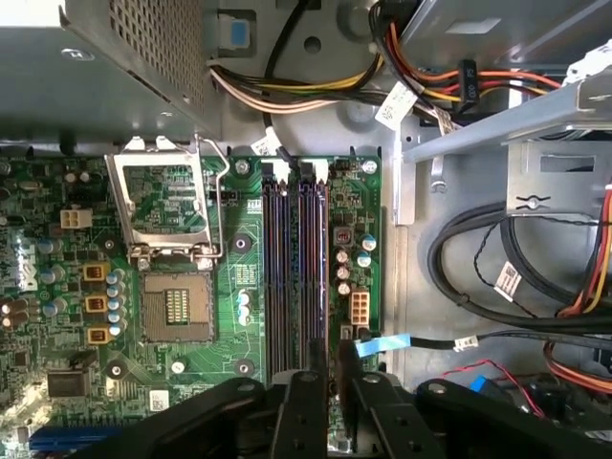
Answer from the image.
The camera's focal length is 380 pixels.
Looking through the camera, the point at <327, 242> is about 8 in away.
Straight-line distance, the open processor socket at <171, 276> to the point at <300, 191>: 3 in.
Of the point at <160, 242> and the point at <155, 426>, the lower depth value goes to the point at <155, 426>.
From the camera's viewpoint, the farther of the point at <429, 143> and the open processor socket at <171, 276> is the open processor socket at <171, 276>.
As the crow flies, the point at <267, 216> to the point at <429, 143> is 4 in.
